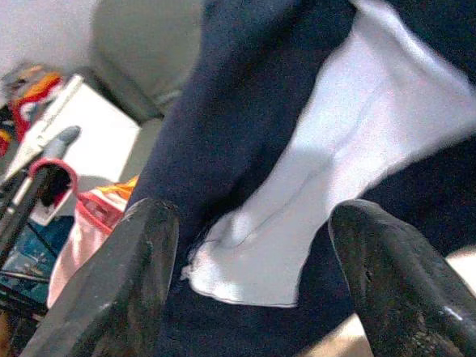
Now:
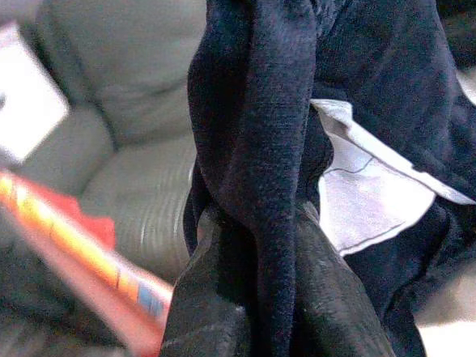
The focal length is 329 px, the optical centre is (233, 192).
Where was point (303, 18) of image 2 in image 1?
moved
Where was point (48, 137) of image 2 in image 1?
[130, 155]
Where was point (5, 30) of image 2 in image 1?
[72, 81]
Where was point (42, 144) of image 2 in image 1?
[127, 163]
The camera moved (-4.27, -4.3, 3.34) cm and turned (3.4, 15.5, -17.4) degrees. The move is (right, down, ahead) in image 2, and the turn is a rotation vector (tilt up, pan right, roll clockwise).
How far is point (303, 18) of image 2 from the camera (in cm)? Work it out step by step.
In image 1: it moved, so can't triangulate
Estimated depth: about 5.8 cm
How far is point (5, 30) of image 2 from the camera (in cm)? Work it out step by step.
In image 1: (72, 81)
Lens distortion: small
Corrected for the turn = (72, 81) rotated by (-3.4, -15.5, 17.4) degrees = (-3, 21)
Disparity in y = 21 - 30 = -9 px, too small to triangulate
Estimated depth: about 92.0 cm
